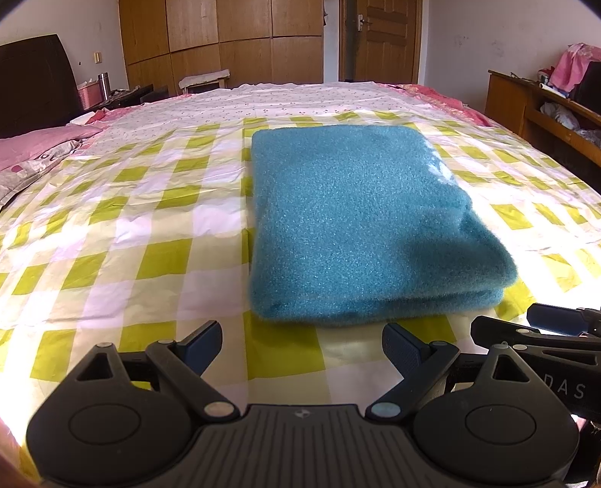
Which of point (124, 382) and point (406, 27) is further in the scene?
point (406, 27)

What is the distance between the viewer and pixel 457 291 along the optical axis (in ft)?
0.596

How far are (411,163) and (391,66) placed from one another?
115.37 inches

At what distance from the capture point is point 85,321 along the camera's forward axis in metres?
0.202

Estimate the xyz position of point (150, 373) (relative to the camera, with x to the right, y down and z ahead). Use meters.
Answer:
(-0.050, 0.042, 0.077)

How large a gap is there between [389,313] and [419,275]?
0.038m

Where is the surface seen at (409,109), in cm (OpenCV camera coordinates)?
(31.4, -39.6, 71.9)

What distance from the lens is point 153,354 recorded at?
0.078 meters

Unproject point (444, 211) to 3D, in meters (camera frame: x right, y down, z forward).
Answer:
(0.122, -0.029, 0.219)

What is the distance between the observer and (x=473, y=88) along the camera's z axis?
1875 millimetres

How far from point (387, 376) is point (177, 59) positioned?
252.2cm

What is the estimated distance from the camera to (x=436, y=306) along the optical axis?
198mm

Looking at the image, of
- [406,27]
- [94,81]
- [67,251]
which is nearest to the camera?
[67,251]

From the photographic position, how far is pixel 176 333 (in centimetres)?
19.8

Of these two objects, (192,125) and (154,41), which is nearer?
(192,125)

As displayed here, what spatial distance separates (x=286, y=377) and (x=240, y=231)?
0.531 ft

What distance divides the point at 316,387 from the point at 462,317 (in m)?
0.137

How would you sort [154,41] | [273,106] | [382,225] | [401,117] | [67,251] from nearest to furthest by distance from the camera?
[382,225]
[67,251]
[401,117]
[273,106]
[154,41]

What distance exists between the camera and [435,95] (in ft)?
3.553

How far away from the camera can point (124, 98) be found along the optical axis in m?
1.198

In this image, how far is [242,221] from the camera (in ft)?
0.982

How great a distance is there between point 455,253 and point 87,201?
1.566 ft

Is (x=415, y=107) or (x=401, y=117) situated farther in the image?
(x=415, y=107)
